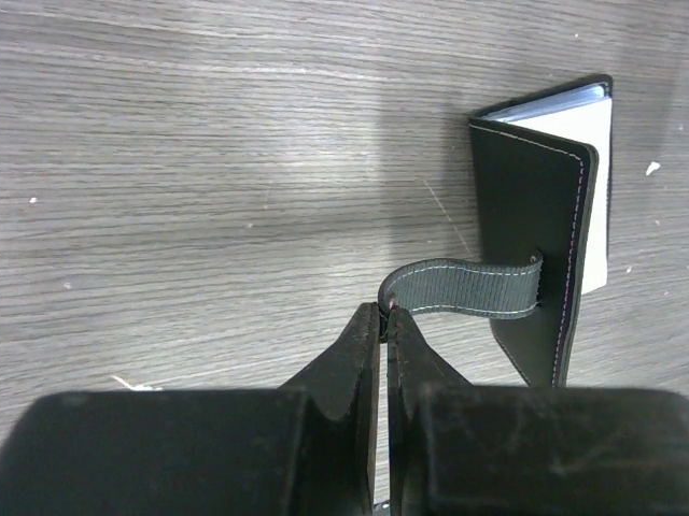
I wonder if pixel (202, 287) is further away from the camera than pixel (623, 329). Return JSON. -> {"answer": false}
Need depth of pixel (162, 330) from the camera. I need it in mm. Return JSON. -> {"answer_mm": 185}
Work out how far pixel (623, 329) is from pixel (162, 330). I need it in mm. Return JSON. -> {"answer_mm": 275}
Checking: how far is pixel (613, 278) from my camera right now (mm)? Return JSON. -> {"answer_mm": 268}
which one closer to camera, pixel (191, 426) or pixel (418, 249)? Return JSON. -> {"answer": "pixel (191, 426)"}
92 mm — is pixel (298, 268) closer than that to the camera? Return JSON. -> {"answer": false}
